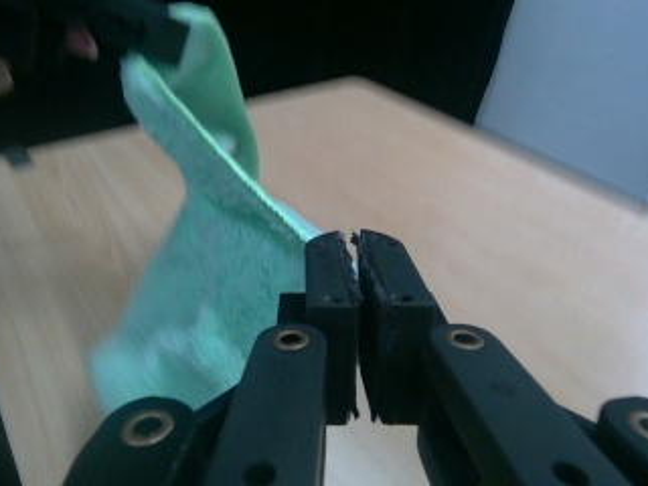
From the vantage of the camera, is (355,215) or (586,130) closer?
(355,215)

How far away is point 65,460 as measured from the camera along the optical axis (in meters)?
0.239

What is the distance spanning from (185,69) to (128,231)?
9.01 inches

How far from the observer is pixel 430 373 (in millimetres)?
70

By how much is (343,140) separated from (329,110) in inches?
4.07

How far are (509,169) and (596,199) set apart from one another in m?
0.104

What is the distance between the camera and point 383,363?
0.078 meters

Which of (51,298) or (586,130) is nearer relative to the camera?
(51,298)

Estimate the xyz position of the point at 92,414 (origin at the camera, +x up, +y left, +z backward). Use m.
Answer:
(-0.104, 0.141, -0.261)

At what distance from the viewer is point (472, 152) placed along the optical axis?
593 mm

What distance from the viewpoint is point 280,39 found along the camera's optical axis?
1462 millimetres

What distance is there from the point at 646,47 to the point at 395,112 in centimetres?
137.3

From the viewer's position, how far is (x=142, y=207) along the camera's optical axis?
0.429 meters

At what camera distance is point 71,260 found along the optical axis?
1.190 feet

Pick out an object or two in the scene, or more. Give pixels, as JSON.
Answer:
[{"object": "towel", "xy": [197, 274]}]

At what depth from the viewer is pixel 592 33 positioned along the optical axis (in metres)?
1.611

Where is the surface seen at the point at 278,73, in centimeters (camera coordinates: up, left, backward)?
(59.0, 16.0, -152.6)

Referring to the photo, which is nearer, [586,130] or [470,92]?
[586,130]
